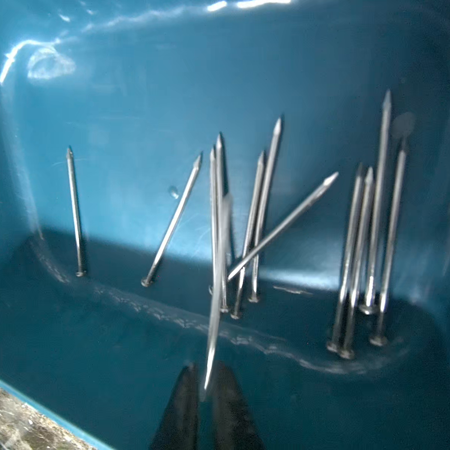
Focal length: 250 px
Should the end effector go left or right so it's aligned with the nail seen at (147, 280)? The nail seen at (147, 280)? left.
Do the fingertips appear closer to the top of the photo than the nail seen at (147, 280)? No.
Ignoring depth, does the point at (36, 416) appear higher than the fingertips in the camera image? No.
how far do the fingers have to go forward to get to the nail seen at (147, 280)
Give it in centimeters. Estimated 5.3 centimeters.
